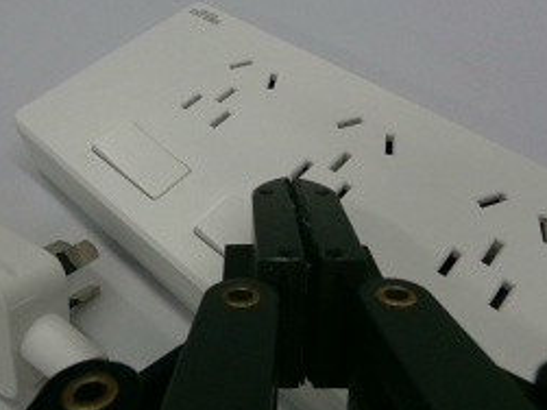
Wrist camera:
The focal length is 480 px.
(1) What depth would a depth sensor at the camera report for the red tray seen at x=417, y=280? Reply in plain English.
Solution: The camera can't see the red tray from here.
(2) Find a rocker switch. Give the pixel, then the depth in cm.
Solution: x=225, y=223, 12.0 cm
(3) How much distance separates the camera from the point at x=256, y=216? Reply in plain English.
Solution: Looks like 8.9 cm.
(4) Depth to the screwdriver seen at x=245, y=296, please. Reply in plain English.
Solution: I can't tell, because I don't see any screwdriver.
